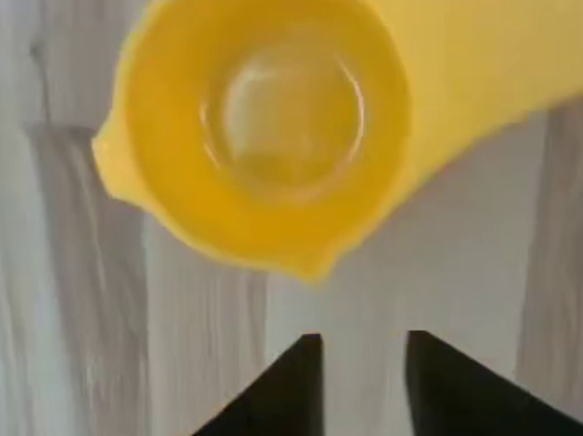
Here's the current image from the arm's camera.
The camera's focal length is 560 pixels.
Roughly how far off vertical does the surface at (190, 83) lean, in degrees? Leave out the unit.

14

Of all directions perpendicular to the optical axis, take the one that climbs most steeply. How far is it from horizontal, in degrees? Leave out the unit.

12

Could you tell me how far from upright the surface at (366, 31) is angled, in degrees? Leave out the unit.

10

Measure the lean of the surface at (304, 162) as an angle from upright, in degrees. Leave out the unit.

89

